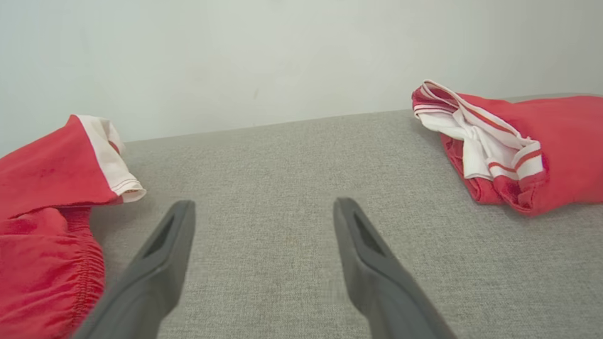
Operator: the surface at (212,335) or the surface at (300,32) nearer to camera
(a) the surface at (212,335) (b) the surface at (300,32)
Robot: a
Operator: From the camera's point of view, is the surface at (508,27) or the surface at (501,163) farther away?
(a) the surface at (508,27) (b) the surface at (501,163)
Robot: a
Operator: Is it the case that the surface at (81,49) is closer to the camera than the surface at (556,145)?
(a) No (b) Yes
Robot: a
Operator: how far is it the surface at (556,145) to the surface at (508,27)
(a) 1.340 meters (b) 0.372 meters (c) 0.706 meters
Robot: b
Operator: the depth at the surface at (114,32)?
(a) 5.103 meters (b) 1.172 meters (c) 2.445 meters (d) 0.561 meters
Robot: d
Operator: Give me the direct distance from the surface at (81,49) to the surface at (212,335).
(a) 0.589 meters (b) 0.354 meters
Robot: a
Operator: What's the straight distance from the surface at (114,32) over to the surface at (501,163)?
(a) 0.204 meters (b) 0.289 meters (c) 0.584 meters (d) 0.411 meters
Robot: c
